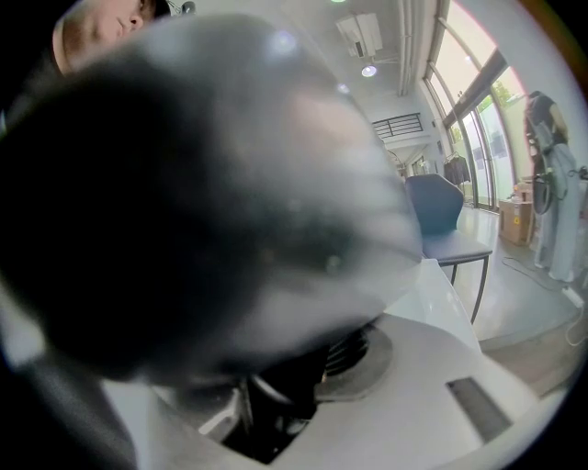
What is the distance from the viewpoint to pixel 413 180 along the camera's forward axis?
0.73m

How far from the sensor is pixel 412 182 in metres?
0.73
